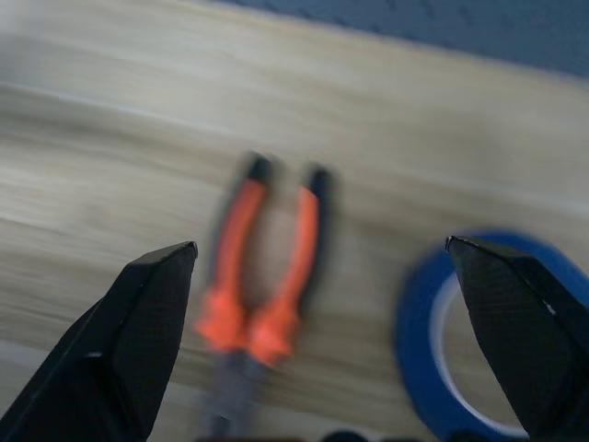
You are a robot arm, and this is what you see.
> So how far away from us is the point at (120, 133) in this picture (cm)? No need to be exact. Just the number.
20
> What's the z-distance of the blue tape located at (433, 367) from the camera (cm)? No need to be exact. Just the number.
17
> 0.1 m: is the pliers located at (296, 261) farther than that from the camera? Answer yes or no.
Yes.
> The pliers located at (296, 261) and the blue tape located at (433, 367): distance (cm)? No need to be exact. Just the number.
8
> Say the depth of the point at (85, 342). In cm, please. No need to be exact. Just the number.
6
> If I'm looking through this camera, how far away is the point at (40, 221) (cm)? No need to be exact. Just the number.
18
